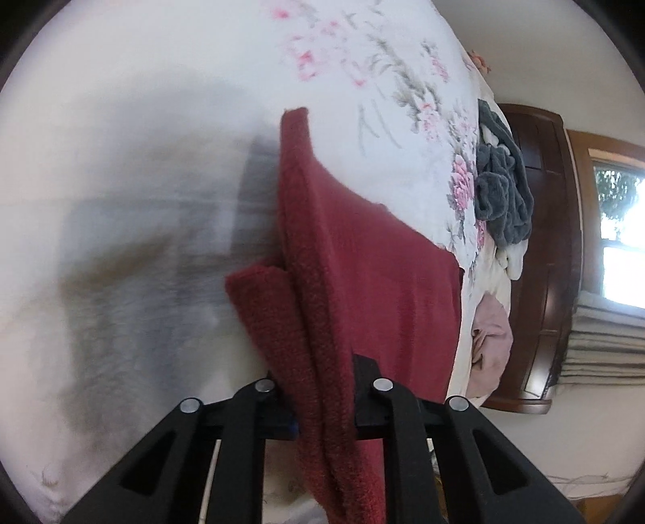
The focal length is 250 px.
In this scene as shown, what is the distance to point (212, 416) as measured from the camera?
0.217 feet

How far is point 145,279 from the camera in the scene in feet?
0.32

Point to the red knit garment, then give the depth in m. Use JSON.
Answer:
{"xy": [363, 258], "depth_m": 0.205}

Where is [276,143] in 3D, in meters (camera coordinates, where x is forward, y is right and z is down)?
(0.149, -0.031, -0.089)

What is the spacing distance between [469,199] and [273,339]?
577 mm

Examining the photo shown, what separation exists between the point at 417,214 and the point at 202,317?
0.937ft

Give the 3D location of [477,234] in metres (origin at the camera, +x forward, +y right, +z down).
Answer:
(0.546, 0.402, -0.103)

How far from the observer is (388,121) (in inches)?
9.87

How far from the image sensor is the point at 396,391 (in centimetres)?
7.4

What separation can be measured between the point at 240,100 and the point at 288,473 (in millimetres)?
285

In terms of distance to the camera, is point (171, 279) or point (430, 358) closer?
point (171, 279)

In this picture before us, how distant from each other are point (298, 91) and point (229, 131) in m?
0.08

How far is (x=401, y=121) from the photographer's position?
0.27 m

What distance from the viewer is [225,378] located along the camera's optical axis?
0.418ft

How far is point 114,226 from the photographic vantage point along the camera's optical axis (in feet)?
0.27

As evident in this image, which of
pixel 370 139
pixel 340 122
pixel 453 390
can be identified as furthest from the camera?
pixel 453 390

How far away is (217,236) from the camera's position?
0.13 m

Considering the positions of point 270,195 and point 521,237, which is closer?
point 270,195
